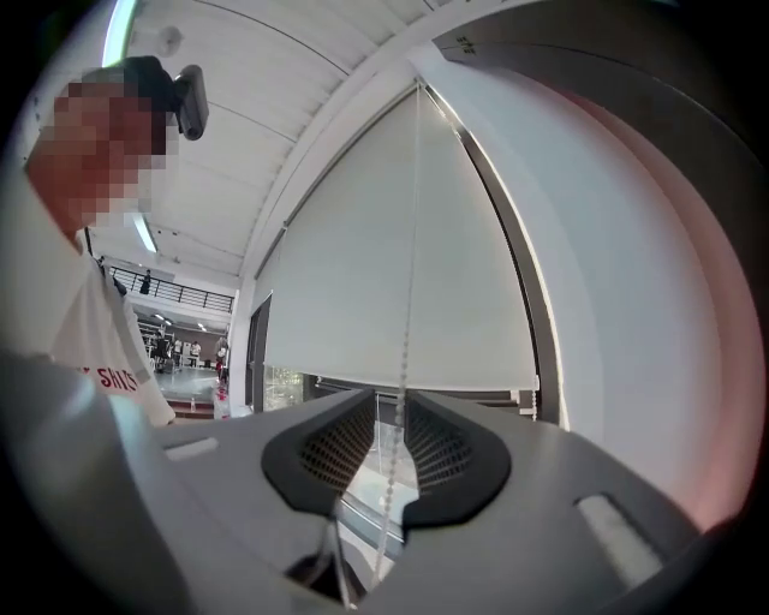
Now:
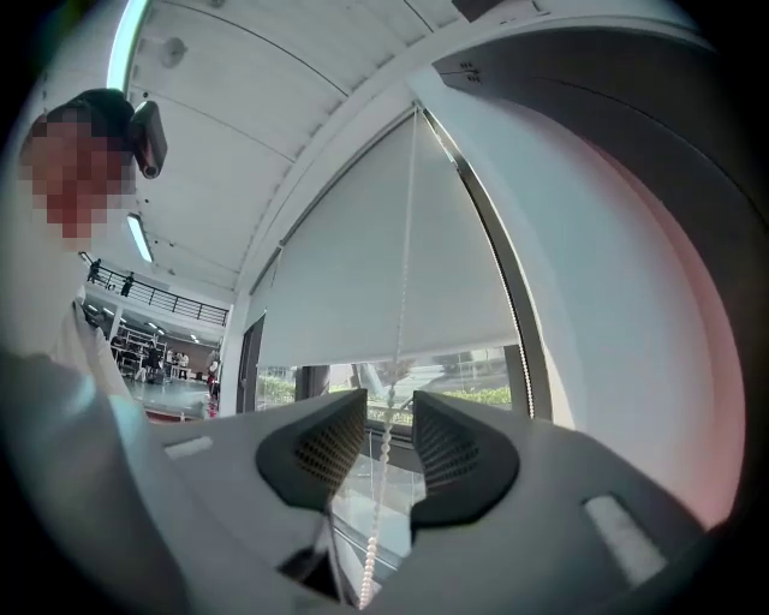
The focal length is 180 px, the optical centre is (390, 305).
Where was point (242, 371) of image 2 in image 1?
[250, 354]
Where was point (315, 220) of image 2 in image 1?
[319, 198]
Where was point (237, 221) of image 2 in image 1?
[240, 205]
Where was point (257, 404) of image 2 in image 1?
[266, 387]
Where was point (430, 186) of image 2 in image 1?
[434, 158]
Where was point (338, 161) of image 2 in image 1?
[341, 139]
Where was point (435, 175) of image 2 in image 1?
[439, 148]
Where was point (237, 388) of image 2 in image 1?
[245, 371]
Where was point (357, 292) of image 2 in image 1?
[364, 261]
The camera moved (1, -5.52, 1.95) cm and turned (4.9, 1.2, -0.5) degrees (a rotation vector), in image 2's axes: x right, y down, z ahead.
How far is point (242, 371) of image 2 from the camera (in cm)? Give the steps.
Same point in image 1: (250, 354)
Lens distortion: too large to triangulate
Depth by eye ~ 210.2 cm
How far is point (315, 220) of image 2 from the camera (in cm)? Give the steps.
Same point in image 1: (319, 198)
Lens distortion: too large to triangulate
Depth by eye ~ 106.5 cm
